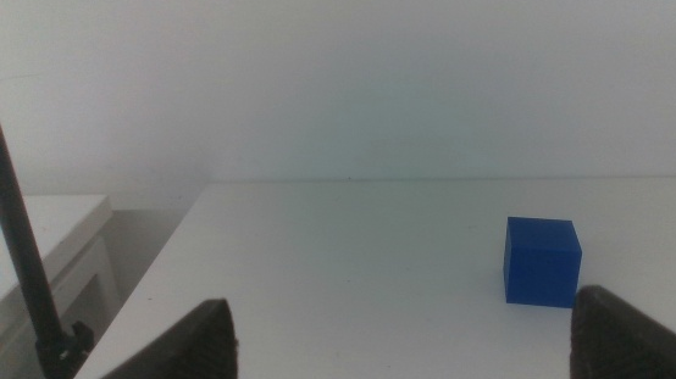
**Question:** Compute the lateral displacement of the blue cube from the center of the fingertips. Measure in centimetres. Answer in a sentence.
**Answer:** That's 10.9 centimeters to the right.

**Question:** gripper pushed 60 centimeters where it points... still short of the blue cube?
**Answer:** no

